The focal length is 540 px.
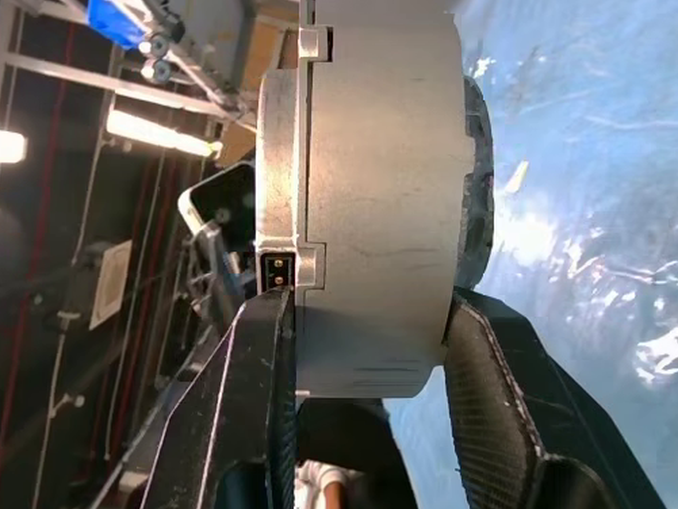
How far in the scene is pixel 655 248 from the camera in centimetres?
24.3

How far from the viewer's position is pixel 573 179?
0.339 metres

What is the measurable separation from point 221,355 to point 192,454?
1.6 cm

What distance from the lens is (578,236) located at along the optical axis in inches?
12.25

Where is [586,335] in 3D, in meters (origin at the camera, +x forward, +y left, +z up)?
(0.272, -0.122, -0.040)

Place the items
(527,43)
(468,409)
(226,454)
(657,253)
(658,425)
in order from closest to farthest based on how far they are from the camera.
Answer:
(226,454)
(468,409)
(658,425)
(657,253)
(527,43)

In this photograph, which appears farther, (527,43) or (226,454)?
(527,43)

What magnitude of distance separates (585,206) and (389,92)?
0.260 meters

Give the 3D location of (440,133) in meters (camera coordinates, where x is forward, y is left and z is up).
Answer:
(0.088, -0.016, 0.019)

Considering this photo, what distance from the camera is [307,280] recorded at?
0.296ft

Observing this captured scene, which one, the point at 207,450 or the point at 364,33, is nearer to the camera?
the point at 207,450

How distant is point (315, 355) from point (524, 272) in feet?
0.961

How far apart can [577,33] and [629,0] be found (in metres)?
0.062

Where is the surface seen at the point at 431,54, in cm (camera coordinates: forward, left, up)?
(9.2, -1.5, 3.4)

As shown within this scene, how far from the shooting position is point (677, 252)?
0.754ft

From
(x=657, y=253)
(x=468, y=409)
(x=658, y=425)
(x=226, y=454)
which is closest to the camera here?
(x=226, y=454)

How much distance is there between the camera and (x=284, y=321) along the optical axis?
83 millimetres

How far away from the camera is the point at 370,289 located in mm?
91

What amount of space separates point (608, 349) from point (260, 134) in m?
0.218

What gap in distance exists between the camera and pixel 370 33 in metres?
0.092

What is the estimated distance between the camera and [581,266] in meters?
0.298

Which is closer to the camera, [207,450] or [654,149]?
[207,450]
